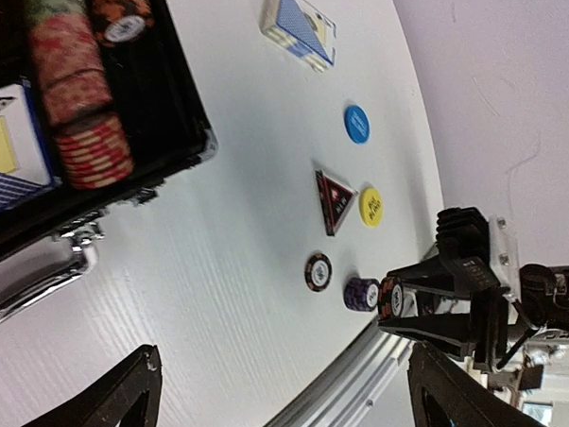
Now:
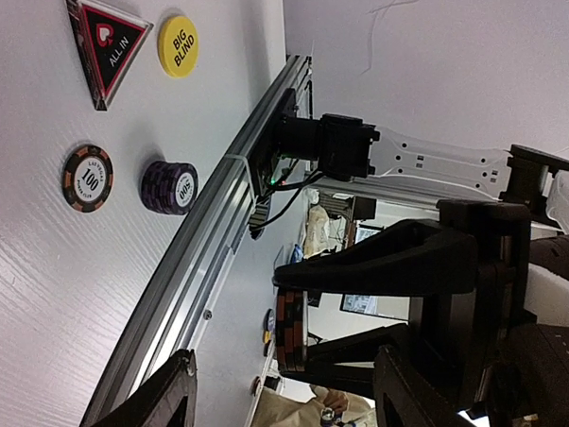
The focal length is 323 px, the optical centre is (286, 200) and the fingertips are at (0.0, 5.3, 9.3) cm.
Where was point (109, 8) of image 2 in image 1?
[335, 180]
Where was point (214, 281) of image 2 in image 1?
[379, 380]
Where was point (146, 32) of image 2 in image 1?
[354, 196]
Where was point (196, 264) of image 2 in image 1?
[370, 358]
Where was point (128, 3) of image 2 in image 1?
[343, 178]
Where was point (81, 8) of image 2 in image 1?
[324, 179]
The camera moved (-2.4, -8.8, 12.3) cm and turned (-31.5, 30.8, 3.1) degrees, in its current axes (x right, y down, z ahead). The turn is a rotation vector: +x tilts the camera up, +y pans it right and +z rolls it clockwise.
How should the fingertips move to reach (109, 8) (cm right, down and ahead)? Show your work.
Match in image 1: (335, 180)
Lens distortion: too large to triangulate
Depth by eye ≈ 14.3 cm
Right of the camera ≈ -10.2 cm
Down from the camera ≈ -11.0 cm
From the fingertips = (right, down, depth) - fingertips = (-10.2, -11.0, 14.3) - (0.0, 5.3, 9.3) = (-10.2, -16.3, 5.0) cm
Between the fingers? no
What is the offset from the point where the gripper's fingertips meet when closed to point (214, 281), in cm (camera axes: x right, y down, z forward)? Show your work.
Match in image 1: (379, 380)
Lens distortion: too large to triangulate
Depth by eye ≈ 33.9 cm
Right of the camera ≈ -7.9 cm
Down from the camera ≈ 8.9 cm
From the fingertips = (right, down, depth) - fingertips = (-7.9, 8.9, 33.9) - (0.0, 5.3, 9.3) = (-7.9, 3.6, 24.6) cm
Between the fingers? no
